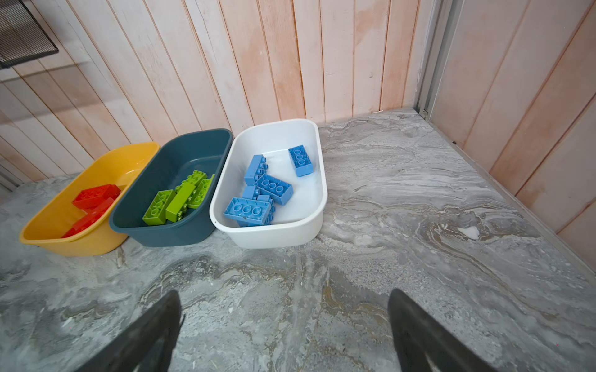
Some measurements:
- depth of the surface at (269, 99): 20.5 in
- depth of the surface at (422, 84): 19.0 in
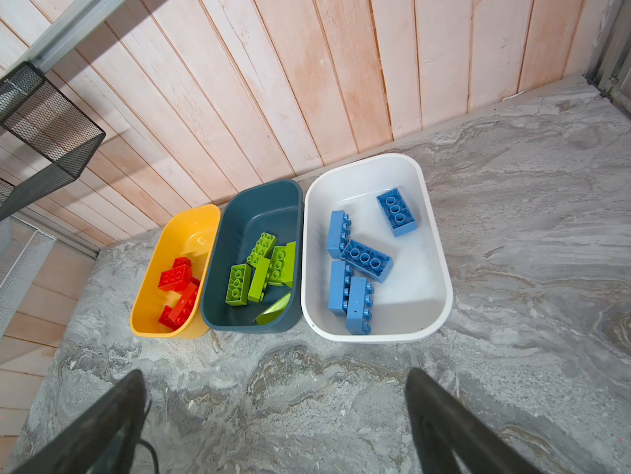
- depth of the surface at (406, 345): 13.6 in
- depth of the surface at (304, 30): 15.1 in
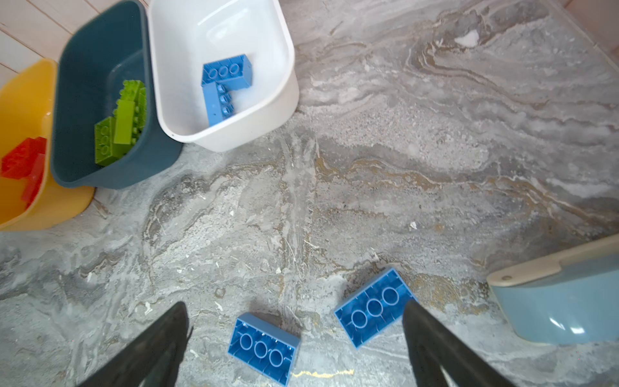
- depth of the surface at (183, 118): 10.7 in
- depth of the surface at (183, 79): 11.8 in
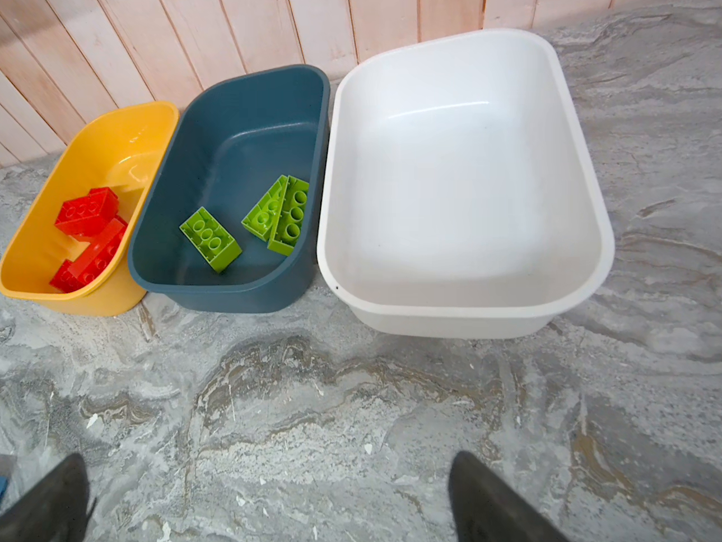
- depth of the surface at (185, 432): 11.2 in
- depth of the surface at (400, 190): 14.4 in
